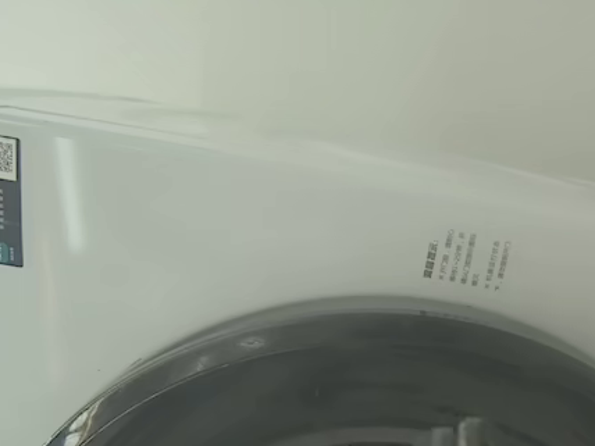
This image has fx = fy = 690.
<question>Which one's further back, pixel (591, 302) or pixel (45, 385)?</question>
<answer>My answer is pixel (45, 385).</answer>
<question>Give the depth of pixel (3, 128) relative to the camera.</question>
<answer>It's 42.5 centimetres away.</answer>
<question>Looking at this photo, what's the depth of pixel (255, 260)?</question>
<answer>Pixel (255, 260) sits about 40.5 centimetres away.</answer>
<question>What's the depth to pixel (114, 257)?</question>
<answer>Roughly 42.4 centimetres from the viewpoint.</answer>
<question>Pixel (212, 256): less than 20 centimetres from camera?</question>
<answer>No.</answer>
<question>What depth does the camera see pixel (471, 292) at?</question>
<answer>Close to 38.5 centimetres.</answer>
